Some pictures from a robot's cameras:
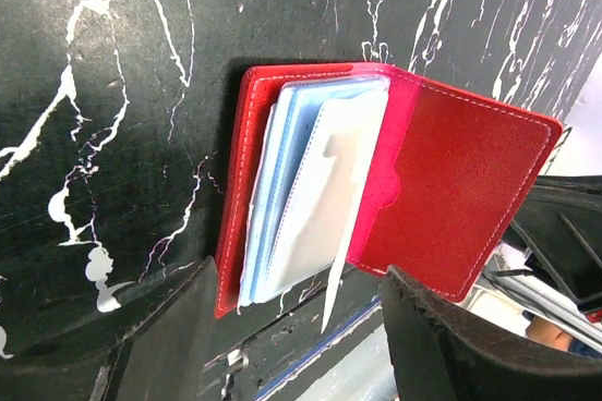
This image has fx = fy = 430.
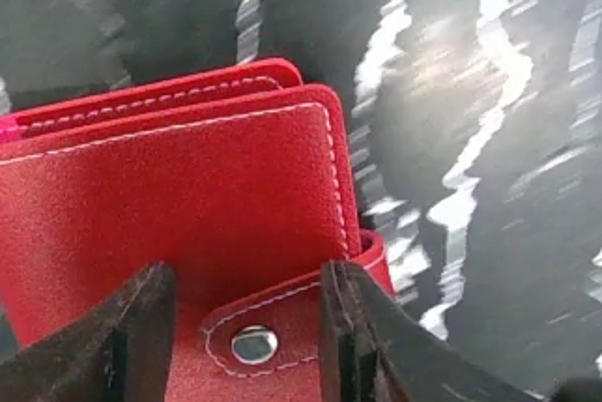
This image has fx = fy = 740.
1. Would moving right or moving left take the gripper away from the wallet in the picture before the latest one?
left
